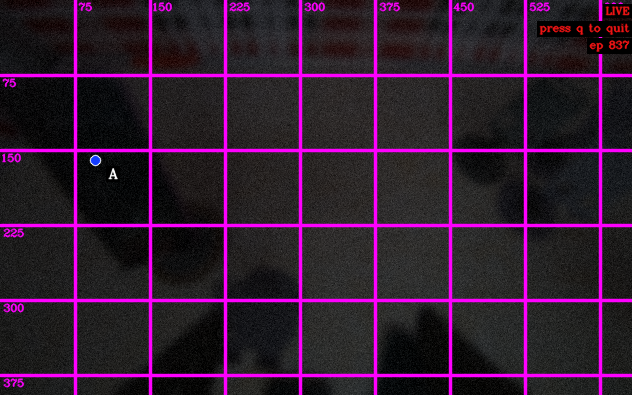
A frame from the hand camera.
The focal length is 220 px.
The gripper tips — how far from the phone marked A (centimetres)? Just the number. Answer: 20
